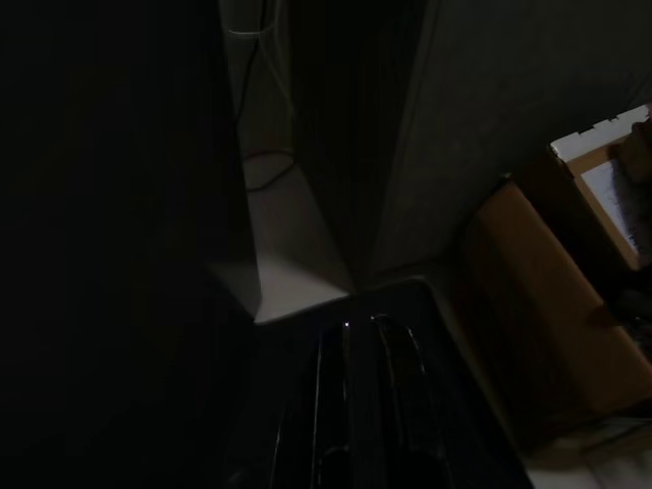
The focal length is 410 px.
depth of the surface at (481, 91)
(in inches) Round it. Roughly 19 inches from the viewpoint.
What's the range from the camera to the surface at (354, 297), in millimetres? I'd estimate 820 millimetres.
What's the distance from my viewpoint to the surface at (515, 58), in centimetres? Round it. 47 centimetres.
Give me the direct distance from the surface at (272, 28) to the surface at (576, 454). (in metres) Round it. Close to 0.93 metres.
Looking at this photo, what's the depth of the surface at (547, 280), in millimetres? The surface at (547, 280) sits about 533 millimetres away.
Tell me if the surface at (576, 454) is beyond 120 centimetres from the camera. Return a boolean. False
